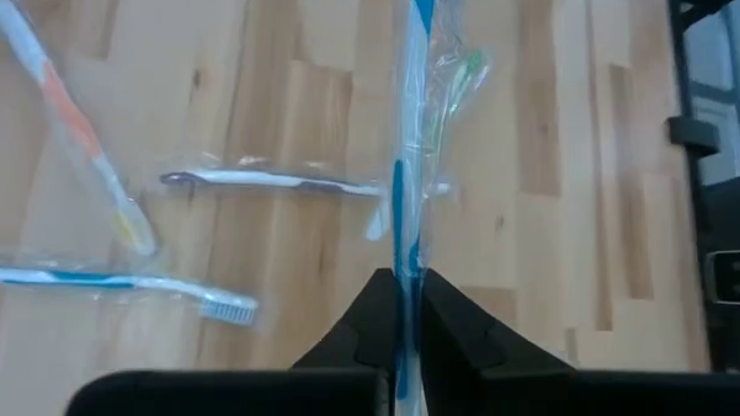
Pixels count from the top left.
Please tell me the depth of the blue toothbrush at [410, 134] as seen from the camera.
The distance between the camera and the blue toothbrush at [410, 134] comes out to 10.8 centimetres.
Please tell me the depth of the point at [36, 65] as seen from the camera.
The distance between the camera and the point at [36, 65] comes out to 23.5 centimetres.
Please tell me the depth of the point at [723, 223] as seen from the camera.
The distance between the camera and the point at [723, 223] comes out to 34.6 centimetres.
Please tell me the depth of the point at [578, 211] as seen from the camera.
The distance between the camera and the point at [578, 211] comes out to 32.0 centimetres.
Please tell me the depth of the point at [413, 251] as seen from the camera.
The distance between the camera and the point at [413, 251] comes out to 10.1 centimetres.
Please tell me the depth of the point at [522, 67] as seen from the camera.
The distance between the camera and the point at [522, 67] comes out to 33.4 centimetres.
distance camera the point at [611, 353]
Relative to the camera, the point at [611, 353] sits at a depth of 30.1 centimetres.
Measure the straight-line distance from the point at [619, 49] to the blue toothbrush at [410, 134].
Taking depth into account, the point at [619, 49] and the blue toothbrush at [410, 134] are 37.0 centimetres apart.
